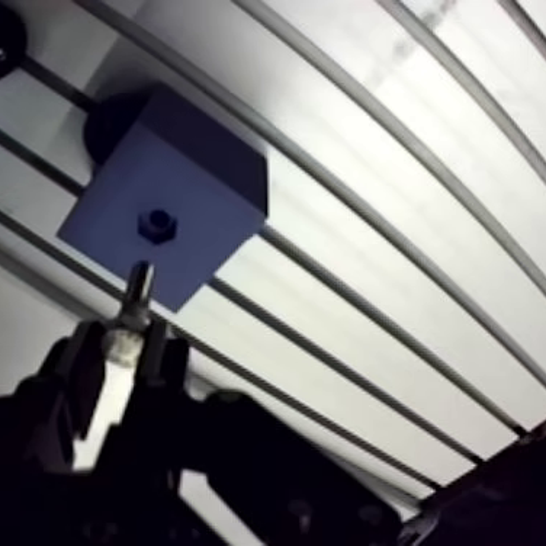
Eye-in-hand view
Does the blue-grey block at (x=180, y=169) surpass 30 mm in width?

Yep

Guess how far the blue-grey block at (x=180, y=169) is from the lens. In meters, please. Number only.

0.243

